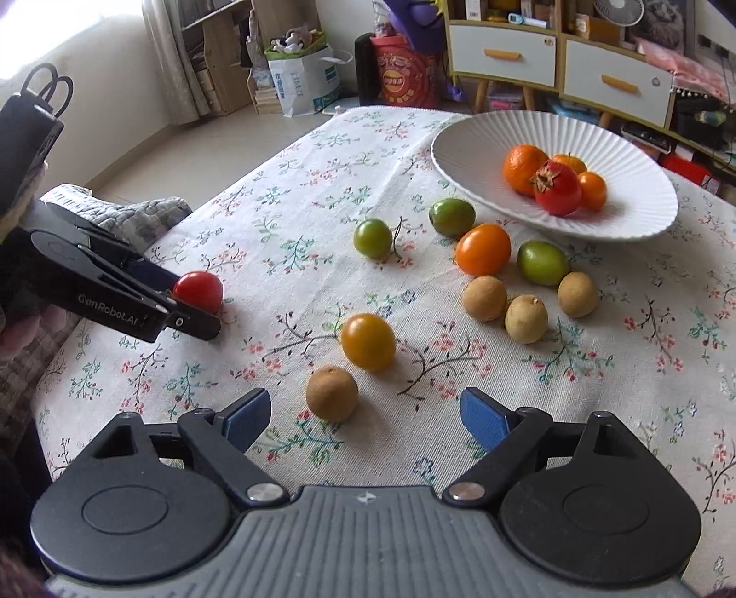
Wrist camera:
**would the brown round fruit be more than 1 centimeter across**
yes

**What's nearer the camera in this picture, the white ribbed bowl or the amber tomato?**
the amber tomato

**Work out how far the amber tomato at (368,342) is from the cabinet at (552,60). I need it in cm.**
111.4 centimeters

